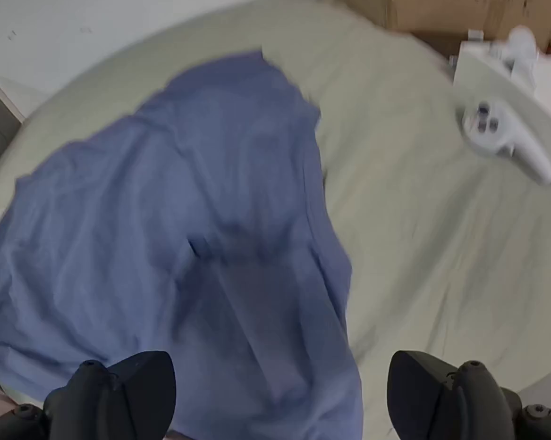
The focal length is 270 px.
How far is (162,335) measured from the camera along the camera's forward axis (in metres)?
0.202

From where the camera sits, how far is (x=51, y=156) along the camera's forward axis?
0.415m

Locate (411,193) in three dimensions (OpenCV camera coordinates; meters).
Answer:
(0.127, -0.027, 0.231)

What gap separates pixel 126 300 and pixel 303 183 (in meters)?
0.207

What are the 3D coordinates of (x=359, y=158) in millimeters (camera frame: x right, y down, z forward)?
(86, -64, 262)

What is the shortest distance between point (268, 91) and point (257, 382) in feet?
1.101

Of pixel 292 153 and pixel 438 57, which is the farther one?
pixel 438 57

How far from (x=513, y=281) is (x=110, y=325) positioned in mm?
373

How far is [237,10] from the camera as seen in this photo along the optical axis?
684 millimetres

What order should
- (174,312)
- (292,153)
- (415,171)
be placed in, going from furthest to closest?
(292,153)
(415,171)
(174,312)

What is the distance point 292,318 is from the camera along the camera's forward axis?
187 millimetres

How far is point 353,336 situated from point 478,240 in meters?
0.141

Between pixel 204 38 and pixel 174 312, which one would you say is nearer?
pixel 174 312

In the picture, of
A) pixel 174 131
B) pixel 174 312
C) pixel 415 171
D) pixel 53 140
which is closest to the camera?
pixel 174 312

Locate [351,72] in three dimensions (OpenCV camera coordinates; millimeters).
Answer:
(112, -220, 351)

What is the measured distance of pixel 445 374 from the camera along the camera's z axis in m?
0.066

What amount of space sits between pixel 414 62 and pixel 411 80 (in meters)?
0.072

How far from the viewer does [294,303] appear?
19.3 cm

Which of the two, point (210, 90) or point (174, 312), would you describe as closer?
point (174, 312)

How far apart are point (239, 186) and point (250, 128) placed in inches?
3.40

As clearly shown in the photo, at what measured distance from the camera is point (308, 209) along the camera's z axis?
240mm

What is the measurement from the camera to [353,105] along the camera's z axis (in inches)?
12.14

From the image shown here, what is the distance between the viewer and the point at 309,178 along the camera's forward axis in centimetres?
25.8
